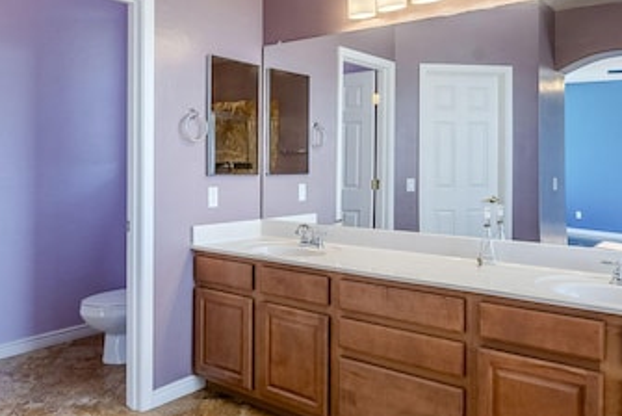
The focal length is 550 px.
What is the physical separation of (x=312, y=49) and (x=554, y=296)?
187 cm

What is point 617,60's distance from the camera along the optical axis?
220 cm

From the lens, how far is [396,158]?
2828 mm

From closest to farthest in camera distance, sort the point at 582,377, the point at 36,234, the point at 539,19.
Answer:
the point at 582,377 → the point at 539,19 → the point at 36,234

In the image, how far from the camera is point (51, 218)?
3.74 m

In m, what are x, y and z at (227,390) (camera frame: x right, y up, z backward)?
(-0.45, -0.96, -3.04)

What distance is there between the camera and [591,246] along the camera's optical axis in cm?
231

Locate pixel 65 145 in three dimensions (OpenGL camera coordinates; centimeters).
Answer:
(-170, 44, -377)

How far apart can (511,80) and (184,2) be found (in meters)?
1.68

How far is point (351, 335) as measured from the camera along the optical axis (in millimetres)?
2388

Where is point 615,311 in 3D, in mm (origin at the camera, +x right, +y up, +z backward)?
(935, -309, -1769)

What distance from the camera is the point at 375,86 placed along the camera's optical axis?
2.87 metres

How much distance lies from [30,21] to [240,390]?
267cm

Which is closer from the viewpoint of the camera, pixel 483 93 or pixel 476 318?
pixel 476 318

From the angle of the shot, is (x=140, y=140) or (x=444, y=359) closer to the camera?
(x=444, y=359)

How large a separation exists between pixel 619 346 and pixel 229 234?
1.99 m

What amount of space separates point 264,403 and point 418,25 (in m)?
2.01

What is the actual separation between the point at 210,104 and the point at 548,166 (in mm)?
1729

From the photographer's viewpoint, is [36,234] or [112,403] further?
[36,234]

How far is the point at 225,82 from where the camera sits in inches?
121

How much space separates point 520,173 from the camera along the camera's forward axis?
2468 mm

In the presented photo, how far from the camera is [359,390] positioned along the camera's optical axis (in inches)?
93.9

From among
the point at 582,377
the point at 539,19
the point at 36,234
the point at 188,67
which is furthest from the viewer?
the point at 36,234
